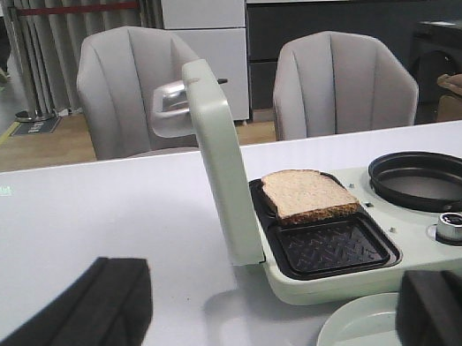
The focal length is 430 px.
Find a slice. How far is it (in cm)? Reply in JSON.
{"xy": [302, 196], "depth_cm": 56.8}
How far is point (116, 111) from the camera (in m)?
1.607
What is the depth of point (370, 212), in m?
0.551
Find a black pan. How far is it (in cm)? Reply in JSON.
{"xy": [426, 181], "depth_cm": 64.3}
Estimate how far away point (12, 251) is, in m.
0.594
